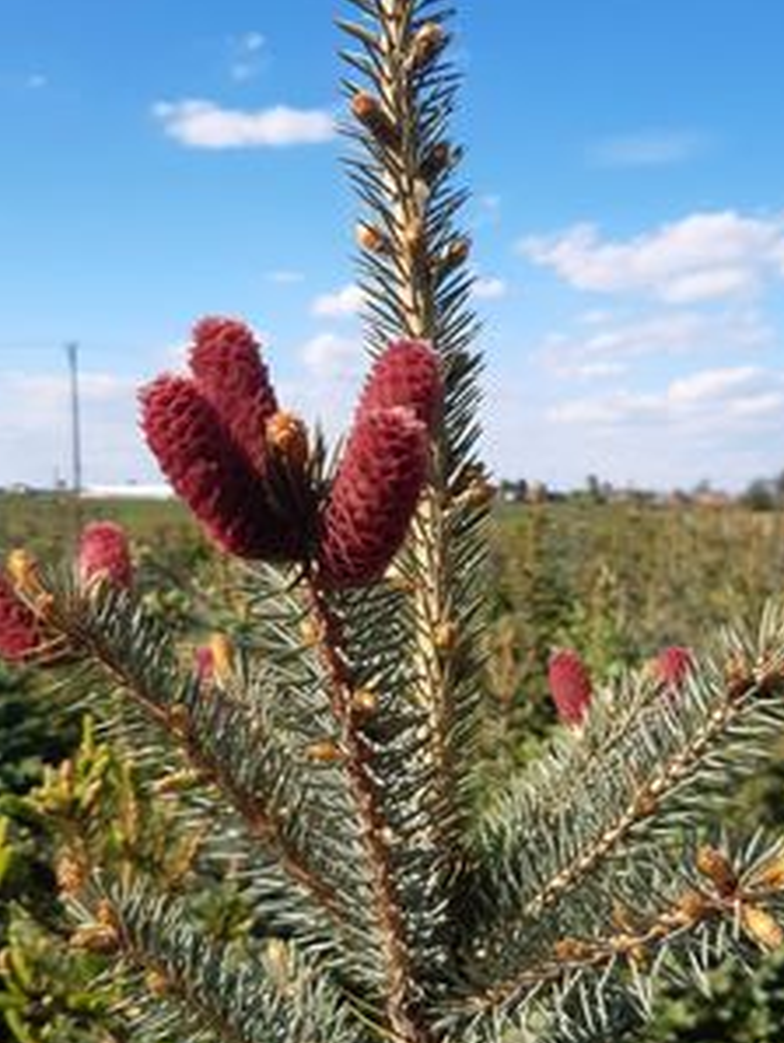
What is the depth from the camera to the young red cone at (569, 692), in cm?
42.9
